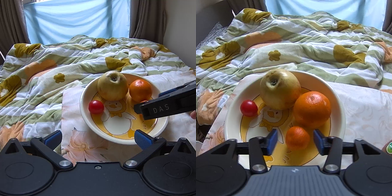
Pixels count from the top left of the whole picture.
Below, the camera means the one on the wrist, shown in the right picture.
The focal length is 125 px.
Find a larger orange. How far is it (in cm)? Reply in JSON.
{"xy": [312, 109], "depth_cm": 17.0}
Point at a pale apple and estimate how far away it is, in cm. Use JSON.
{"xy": [280, 89], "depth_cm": 18.2}
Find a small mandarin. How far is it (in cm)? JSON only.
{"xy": [297, 138], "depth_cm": 15.8}
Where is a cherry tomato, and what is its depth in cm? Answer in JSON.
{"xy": [249, 107], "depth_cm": 20.5}
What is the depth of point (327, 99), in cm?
18.0
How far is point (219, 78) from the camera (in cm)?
60.5
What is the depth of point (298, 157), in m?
0.17
